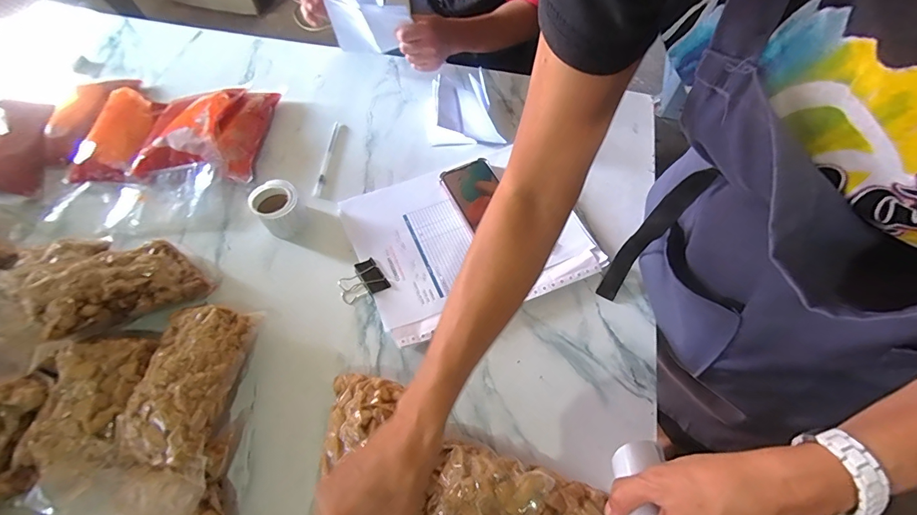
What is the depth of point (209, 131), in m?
0.599
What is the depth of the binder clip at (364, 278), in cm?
51.9
